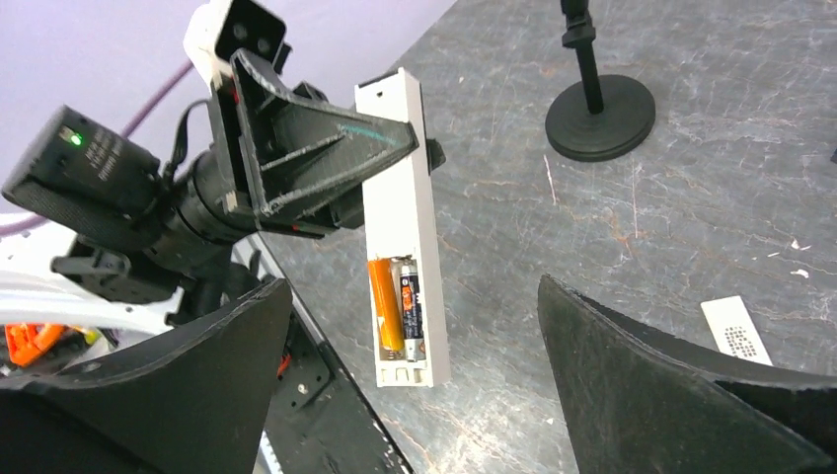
the small orange cylindrical battery lateral side	left
end effector to the small orange cylindrical battery axial	2 cm
